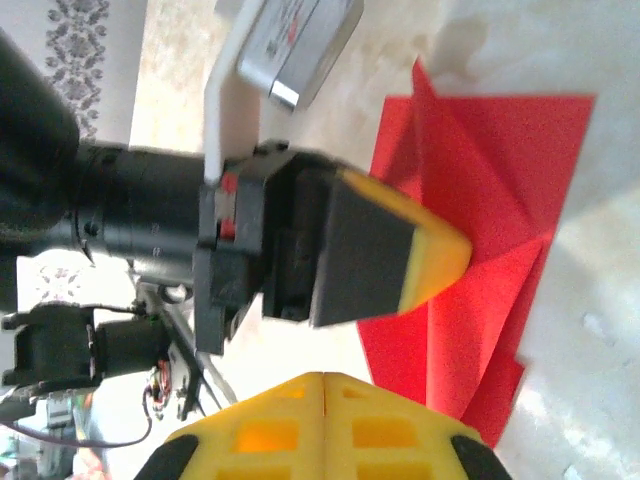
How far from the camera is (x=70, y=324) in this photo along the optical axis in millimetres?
375

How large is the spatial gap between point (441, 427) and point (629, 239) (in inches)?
4.11

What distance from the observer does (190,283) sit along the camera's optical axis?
0.157 m

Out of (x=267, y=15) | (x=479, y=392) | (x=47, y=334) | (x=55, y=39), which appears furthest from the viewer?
(x=55, y=39)

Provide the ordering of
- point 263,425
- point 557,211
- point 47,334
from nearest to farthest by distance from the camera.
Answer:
point 263,425
point 557,211
point 47,334

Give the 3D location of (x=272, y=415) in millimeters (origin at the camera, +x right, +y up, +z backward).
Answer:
(-9, -31, -71)

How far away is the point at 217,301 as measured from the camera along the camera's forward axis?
127 mm

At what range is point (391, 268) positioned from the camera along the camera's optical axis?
0.473 ft

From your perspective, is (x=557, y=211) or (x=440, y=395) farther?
(x=440, y=395)

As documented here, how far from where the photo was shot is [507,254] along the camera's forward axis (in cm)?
15.5

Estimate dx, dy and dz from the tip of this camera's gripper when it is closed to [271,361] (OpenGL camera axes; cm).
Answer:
(-3.6, -5.0, -19.2)

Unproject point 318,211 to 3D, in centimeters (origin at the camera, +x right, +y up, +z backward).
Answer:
(-0.1, 1.2, -14.4)

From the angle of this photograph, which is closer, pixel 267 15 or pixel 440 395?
pixel 267 15

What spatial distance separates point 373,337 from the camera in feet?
0.683

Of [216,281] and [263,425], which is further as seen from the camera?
[216,281]

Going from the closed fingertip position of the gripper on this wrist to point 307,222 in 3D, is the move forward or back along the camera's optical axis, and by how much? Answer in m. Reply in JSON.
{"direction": "forward", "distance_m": 0.052}

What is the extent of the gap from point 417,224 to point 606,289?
6.6 cm

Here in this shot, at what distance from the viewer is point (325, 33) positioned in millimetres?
122

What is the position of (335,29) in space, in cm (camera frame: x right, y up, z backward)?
(0.5, 6.7, -12.2)

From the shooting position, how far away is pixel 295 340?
26.3 centimetres

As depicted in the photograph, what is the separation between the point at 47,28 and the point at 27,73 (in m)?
0.552

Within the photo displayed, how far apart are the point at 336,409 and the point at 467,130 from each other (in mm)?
139

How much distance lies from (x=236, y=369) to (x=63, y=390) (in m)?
0.176

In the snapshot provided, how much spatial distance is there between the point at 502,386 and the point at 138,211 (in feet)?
0.515

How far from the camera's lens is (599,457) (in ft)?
0.431

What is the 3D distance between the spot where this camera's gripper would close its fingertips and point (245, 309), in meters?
0.052

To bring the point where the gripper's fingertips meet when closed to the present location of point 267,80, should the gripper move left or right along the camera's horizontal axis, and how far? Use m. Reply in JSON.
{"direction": "left", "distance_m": 0.018}
